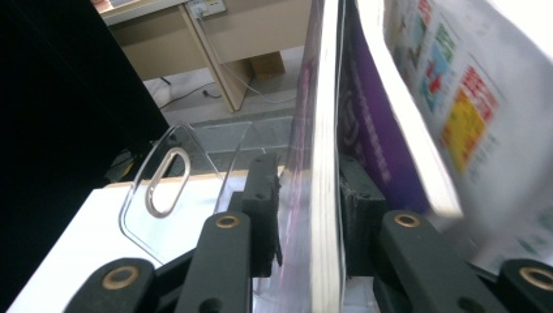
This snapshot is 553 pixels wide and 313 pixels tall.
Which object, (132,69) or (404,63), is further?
(132,69)

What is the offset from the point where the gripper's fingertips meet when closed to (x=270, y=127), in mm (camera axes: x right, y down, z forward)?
(-15, -39, 196)

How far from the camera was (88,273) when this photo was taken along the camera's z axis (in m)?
0.390

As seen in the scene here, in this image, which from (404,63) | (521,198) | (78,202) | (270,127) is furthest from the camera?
(78,202)

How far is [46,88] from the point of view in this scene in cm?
120.7

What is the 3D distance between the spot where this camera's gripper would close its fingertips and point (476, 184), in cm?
5.8

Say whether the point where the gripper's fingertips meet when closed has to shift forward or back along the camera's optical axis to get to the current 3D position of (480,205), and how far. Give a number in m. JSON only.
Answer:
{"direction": "back", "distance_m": 0.035}

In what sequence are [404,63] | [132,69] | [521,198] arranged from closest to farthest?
1. [521,198]
2. [404,63]
3. [132,69]

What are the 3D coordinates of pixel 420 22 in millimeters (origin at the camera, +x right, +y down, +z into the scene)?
(66, -62, 130)

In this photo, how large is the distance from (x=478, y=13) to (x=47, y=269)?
1.838 ft

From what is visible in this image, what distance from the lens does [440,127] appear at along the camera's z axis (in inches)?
4.10

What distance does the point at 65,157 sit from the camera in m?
1.296

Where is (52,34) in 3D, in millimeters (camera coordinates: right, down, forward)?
(-894, -490, 1125)

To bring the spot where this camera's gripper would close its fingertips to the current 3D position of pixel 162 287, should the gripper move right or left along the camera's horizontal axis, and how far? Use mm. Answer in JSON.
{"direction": "left", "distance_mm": 33}

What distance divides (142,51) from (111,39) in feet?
1.569

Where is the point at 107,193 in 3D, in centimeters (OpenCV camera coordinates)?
(-30.1, 6.5, 50.2)

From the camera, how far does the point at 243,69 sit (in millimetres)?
1824

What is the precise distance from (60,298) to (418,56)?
0.489 metres

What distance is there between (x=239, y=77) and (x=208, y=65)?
26.1 centimetres

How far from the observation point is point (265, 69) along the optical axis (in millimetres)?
1918

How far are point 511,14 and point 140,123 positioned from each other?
5.140 ft

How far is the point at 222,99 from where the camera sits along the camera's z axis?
194.6cm

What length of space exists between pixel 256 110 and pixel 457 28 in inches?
65.98

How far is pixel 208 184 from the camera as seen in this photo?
0.446m

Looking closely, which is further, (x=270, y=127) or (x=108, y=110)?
(x=108, y=110)

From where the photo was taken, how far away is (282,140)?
321 mm
